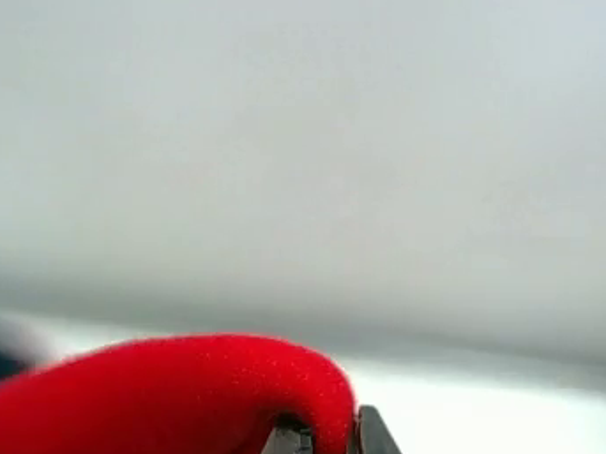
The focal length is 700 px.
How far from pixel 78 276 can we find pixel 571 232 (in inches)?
23.71

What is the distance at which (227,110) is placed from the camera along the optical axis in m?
0.73

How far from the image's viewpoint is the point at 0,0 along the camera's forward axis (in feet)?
2.32

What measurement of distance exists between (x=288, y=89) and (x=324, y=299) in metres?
0.28

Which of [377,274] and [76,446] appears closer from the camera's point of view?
[76,446]

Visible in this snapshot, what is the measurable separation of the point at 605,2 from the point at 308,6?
0.25 meters

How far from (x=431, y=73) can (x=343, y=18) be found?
95mm

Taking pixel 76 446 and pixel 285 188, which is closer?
pixel 76 446

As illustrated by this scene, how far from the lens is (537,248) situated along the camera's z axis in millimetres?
746

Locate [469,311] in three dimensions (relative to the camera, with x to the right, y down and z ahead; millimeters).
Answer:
(198, 102, 819)

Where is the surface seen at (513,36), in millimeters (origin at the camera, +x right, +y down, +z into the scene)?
(184, -167, 622)

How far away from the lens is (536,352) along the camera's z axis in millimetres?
836

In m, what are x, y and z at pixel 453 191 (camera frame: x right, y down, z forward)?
(0.156, -0.036, 0.728)

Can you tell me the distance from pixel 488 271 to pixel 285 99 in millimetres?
295

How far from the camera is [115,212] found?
840 mm

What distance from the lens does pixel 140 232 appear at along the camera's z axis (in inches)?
33.54

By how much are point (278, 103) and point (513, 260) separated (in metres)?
0.31

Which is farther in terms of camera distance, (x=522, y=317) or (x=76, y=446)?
(x=522, y=317)

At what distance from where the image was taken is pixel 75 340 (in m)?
0.81

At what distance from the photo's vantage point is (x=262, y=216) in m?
0.80

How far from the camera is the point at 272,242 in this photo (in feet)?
2.69
